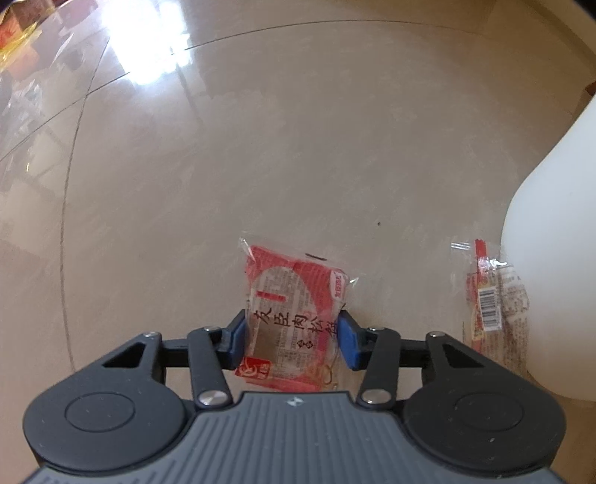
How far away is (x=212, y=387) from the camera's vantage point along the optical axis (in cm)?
6.5

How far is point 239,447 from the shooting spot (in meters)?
0.045

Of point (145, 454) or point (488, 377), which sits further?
point (488, 377)

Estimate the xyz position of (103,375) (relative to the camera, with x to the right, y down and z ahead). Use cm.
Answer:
(-5.6, 3.5, 5.8)

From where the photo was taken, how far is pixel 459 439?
4.0 cm

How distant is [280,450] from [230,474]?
12 millimetres

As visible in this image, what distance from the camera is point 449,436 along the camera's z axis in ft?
0.137

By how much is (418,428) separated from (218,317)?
15.9 centimetres

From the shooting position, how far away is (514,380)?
54 mm

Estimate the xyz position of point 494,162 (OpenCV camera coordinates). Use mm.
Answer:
(186, -85, 201)

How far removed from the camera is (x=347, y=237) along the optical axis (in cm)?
19.1

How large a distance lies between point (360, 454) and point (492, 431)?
3.1 cm

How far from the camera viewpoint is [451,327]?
170 mm

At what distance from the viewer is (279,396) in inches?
2.46

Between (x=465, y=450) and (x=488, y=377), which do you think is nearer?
(x=465, y=450)

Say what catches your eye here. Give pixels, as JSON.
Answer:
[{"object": "red snack packet", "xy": [294, 305]}]
